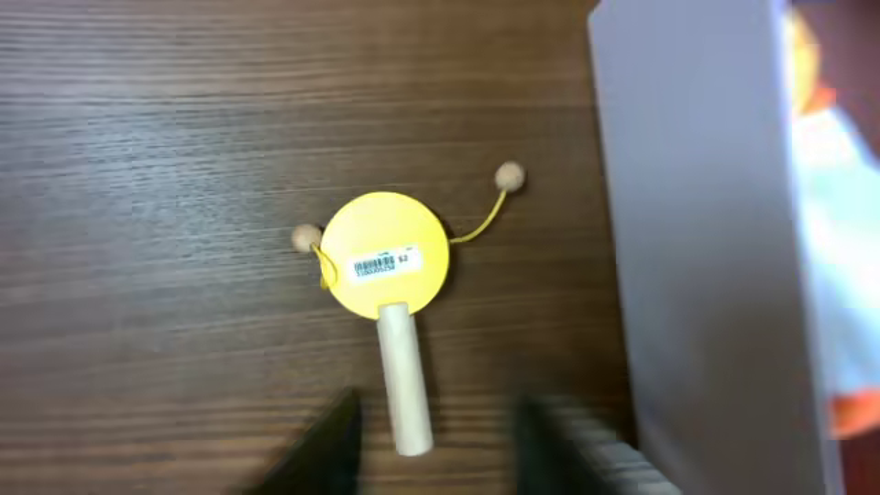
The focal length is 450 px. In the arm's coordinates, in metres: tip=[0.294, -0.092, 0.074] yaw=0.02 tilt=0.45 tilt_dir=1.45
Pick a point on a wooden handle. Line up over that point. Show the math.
Wooden handle: at (399, 341)
Going straight down, the gripper lands at: (423, 328)
Offset right in the picture ≈ -0.009 m
Offset up in the picture ≈ -0.002 m
Picture right, in the arm's axes = (cos(yaw), sin(yaw)) = (cos(0.02), sin(0.02)) = (1.000, 0.020)
Picture up, in the arm's axes = (-sin(yaw), cos(yaw)) = (-0.020, 1.000)
Move = offset right · picture right + offset up · picture up = -0.009 · (1.000, 0.020) + (-0.002) · (-0.020, 1.000) = (-0.009, -0.002) m
Target = tip + move = (0.294, -0.092) + (-0.009, -0.002) = (0.285, -0.094) m
Distance to move = √((-0.009)² + (-0.002)²) = 0.009 m
Already lined up (within 0.02 m)? 0.009 < 0.02, so yes
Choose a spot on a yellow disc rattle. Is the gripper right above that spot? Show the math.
Yellow disc rattle: at (380, 248)
Going straight down, the gripper lands at: (423, 328)
Offset right in the picture ≈ -0.017 m
Offset up in the picture ≈ 0.033 m
Picture right, in the arm's axes = (cos(yaw), sin(yaw)) = (cos(0.02), sin(0.02)) = (1.000, 0.020)
Picture up, in the arm's axes = (-sin(yaw), cos(yaw)) = (-0.020, 1.000)
Move = offset right · picture right + offset up · picture up = -0.017 · (1.000, 0.020) + 0.033 · (-0.020, 1.000) = (-0.018, 0.033) m
Target = tip + move = (0.294, -0.092) + (-0.018, 0.033) = (0.276, -0.059) m
Distance to move = √((-0.018)² + 0.033²) = 0.038 m
Lined up (within 0.02 m)? 0.038 ≥ 0.02, so no
